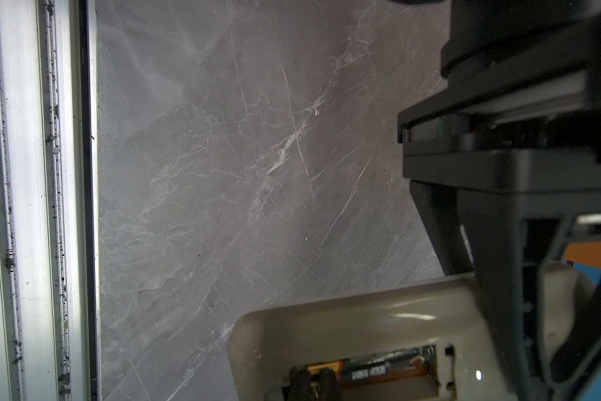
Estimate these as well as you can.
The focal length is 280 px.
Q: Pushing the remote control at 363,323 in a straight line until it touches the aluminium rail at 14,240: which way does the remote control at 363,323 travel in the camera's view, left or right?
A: left
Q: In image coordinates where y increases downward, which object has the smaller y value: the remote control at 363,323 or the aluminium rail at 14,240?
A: the aluminium rail
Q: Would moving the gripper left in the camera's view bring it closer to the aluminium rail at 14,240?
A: yes
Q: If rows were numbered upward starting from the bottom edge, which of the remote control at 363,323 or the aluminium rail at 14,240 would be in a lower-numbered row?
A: the remote control
